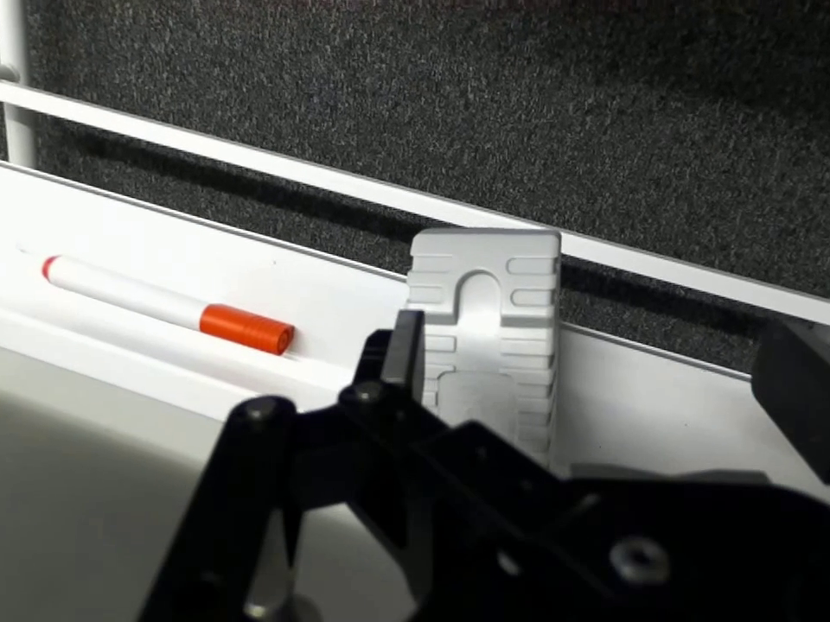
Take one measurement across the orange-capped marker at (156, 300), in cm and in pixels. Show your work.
Actual size: about 13.7 cm
Edge pixels: (42, 266), (290, 341)
Size in pixels = sqrt((290 - 42)^2 + (341 - 266)^2) = 259 px
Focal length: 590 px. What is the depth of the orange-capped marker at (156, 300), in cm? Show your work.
Distance = focal length * actual size / size in pixels = 590 * 13.7 / 259 = 31.2 cm
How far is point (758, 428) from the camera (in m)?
0.263
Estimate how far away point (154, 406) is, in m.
0.706
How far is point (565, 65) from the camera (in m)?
0.833
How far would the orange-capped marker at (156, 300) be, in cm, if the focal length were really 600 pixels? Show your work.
Distance = focal length * actual size / size in pixels = 600 * 13.7 / 259 = 31.7 cm
